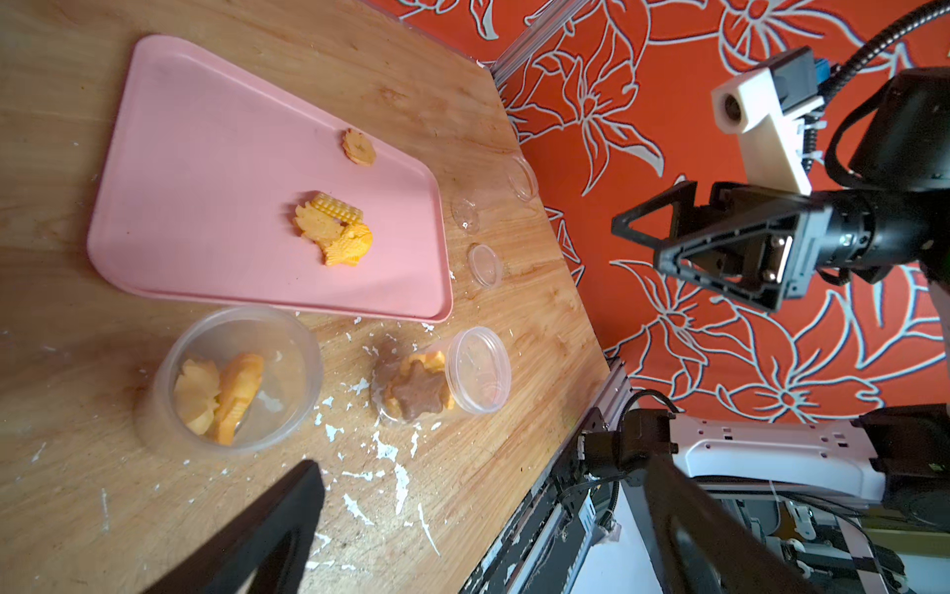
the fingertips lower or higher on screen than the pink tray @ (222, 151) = Lower.
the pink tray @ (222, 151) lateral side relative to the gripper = Left.
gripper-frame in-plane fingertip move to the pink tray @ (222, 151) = Left by 9.0in, then up by 2.2in.
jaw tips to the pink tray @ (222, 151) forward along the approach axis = 9.8in.
